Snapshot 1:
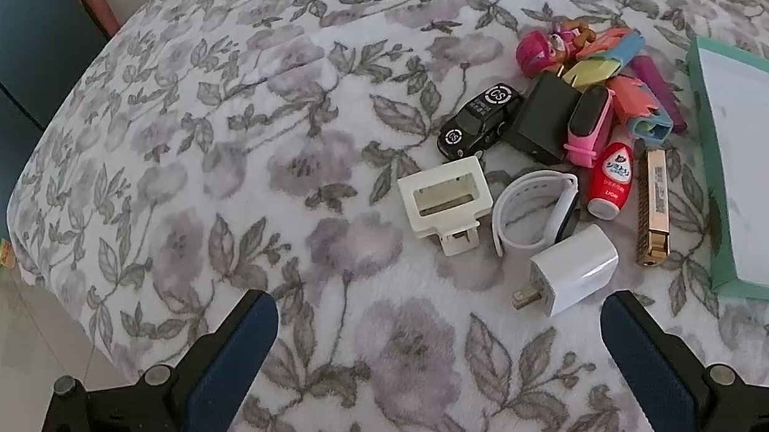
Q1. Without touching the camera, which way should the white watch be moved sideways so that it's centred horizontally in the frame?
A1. left

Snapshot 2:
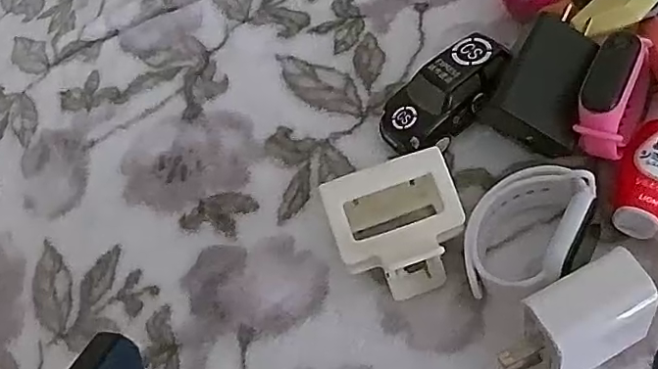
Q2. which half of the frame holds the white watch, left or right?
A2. right

